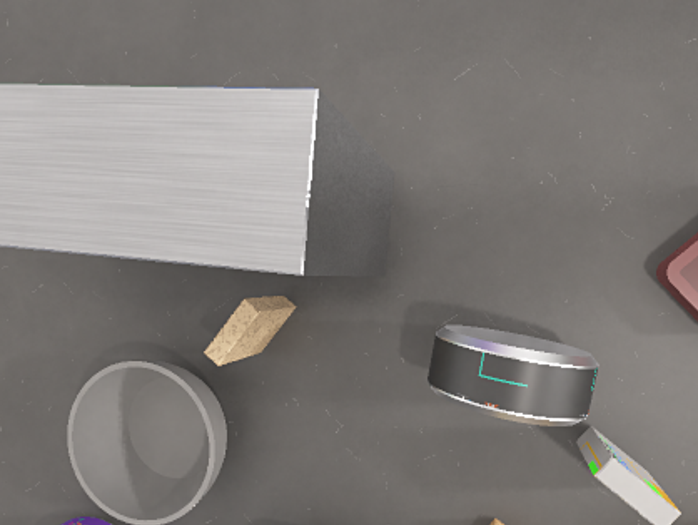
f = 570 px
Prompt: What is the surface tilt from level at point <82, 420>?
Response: Roughly 83°

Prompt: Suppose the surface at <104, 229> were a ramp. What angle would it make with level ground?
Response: Roughly 0°

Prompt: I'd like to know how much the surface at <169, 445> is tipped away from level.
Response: Roughly 0°

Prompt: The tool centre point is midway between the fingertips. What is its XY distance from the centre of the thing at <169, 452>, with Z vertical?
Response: Roughly 21 centimeters

